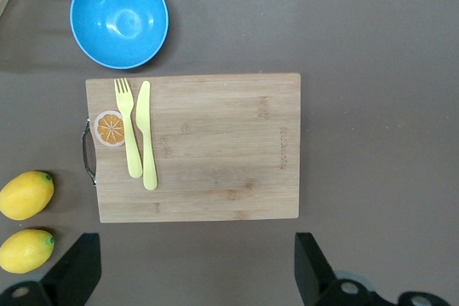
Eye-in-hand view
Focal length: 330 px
Q: Give the along-axis distance from the fingertip plane to the cutting board at (216, 154). I need it in millimetres.
A: 358mm
Q: How far left/right must the TCP travel to sit in line with the cutting board at (216, 154) in millimetres?
A: right 6mm
